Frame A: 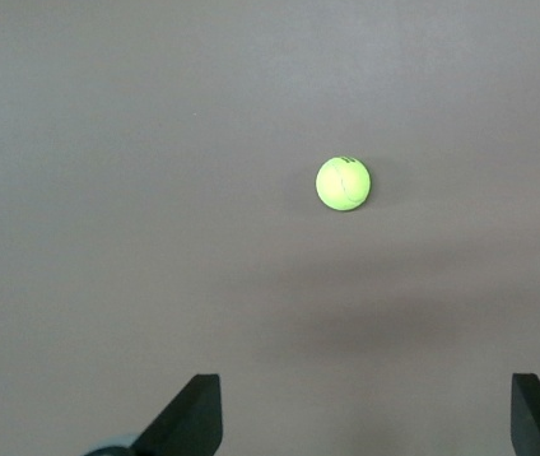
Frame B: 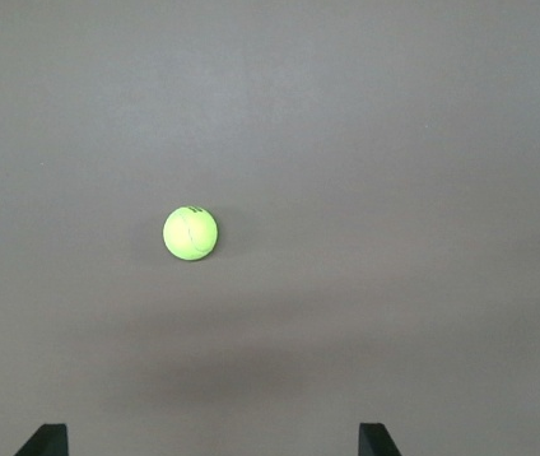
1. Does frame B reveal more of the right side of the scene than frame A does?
yes
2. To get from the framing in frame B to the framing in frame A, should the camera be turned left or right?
left
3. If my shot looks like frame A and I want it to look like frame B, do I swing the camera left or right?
right
